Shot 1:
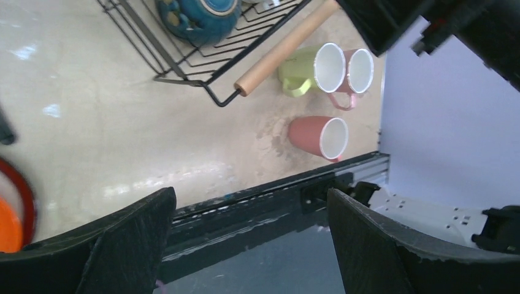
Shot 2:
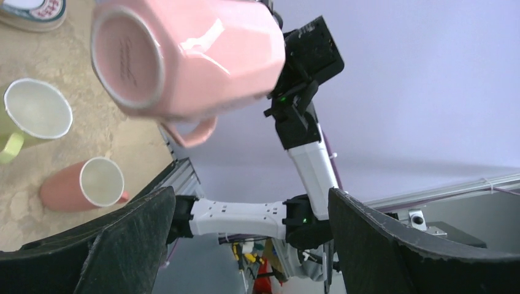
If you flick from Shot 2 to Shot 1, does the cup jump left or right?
Right
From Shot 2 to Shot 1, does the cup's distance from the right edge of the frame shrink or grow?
Shrink
